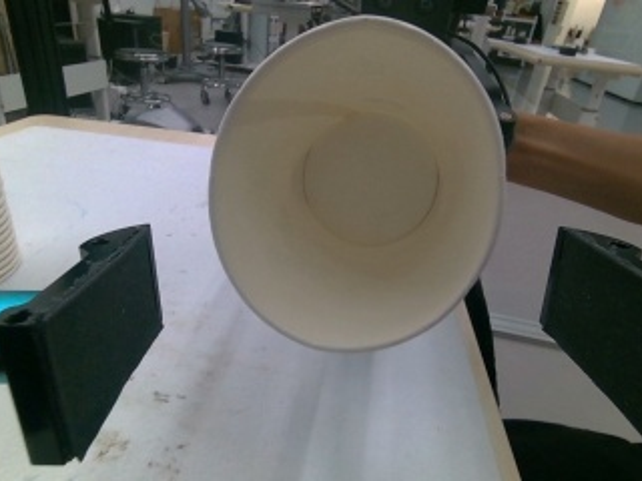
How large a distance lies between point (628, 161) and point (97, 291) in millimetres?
394

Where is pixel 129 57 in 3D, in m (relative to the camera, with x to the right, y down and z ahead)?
(-1.241, -1.188, 2.776)

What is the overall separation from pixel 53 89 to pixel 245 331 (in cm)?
126.0

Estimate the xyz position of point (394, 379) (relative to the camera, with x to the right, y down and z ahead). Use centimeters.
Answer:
(4.1, 7.8, 24.6)

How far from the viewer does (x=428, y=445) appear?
8.25 inches

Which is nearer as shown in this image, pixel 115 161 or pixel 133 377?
pixel 133 377

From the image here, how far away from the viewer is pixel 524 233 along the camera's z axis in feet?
6.674

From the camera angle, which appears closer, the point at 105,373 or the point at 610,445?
the point at 105,373

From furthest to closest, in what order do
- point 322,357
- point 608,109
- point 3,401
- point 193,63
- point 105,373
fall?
point 608,109, point 193,63, point 322,357, point 3,401, point 105,373

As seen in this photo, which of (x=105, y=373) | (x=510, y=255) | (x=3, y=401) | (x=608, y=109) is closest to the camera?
(x=105, y=373)

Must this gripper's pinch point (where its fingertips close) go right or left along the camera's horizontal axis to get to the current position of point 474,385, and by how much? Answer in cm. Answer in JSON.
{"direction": "right", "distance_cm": 8.0}

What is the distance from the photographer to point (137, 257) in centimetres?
8.2

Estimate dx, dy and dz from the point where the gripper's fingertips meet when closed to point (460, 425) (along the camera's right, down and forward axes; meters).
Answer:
(0.064, 0.087, 0.109)

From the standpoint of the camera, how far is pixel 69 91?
2312 millimetres

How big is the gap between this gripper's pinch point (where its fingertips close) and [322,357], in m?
0.154

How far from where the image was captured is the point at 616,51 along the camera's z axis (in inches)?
173.44

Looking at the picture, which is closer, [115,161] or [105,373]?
[105,373]

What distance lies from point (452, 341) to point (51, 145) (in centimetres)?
50.7

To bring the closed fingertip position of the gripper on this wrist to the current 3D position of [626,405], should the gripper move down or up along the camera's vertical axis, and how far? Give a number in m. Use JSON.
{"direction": "down", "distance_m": 0.019}

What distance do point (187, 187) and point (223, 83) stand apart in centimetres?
377.2

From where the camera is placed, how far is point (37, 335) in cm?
5.7

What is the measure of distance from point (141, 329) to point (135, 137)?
58.5 centimetres

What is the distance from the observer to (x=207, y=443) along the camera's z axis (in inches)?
7.71

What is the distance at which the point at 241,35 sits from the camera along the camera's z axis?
4.488 meters

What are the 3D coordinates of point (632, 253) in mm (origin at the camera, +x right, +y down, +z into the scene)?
(59, 2, 83)

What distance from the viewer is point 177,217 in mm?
388

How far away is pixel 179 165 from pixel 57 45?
98.2cm
